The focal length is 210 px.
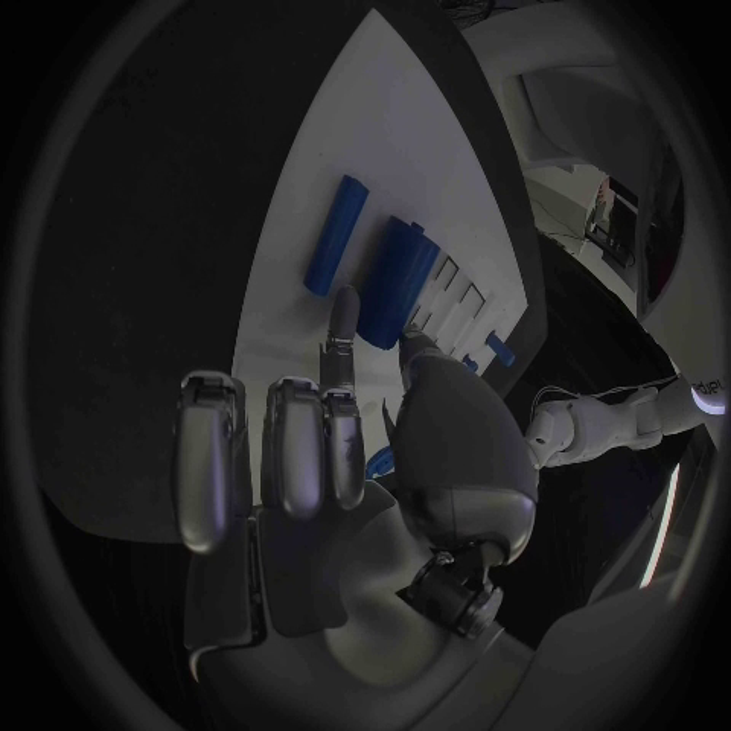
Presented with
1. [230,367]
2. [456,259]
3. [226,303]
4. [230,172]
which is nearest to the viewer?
[230,172]

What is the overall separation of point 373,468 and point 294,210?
0.988 ft

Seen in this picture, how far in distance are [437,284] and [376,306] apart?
2.55 inches

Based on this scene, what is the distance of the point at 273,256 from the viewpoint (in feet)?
0.32

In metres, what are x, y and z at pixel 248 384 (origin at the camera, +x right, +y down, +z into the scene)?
(-0.077, 0.011, 0.130)

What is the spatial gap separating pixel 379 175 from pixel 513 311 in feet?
0.95

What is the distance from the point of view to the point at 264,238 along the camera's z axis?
90mm

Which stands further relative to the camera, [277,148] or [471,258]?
[471,258]

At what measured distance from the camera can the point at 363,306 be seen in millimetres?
119

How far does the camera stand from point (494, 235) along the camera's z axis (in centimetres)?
16.0

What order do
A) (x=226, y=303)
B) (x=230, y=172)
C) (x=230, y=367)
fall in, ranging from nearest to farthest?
1. (x=230, y=172)
2. (x=226, y=303)
3. (x=230, y=367)

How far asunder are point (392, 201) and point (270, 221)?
71mm

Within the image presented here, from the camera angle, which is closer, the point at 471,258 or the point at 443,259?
the point at 443,259

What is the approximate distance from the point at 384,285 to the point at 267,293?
66mm

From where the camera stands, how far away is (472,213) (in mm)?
136

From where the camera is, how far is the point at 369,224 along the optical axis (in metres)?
0.11

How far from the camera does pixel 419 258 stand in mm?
100

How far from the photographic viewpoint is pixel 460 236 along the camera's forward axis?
14.4cm

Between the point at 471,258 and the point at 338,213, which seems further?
the point at 471,258

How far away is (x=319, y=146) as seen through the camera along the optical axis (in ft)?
0.25

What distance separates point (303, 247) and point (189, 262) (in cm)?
6.4

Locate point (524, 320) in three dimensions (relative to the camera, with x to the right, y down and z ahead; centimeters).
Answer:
(32.1, -7.0, 32.3)

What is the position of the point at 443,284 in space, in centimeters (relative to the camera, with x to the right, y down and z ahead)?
(6.5, -5.1, 14.9)
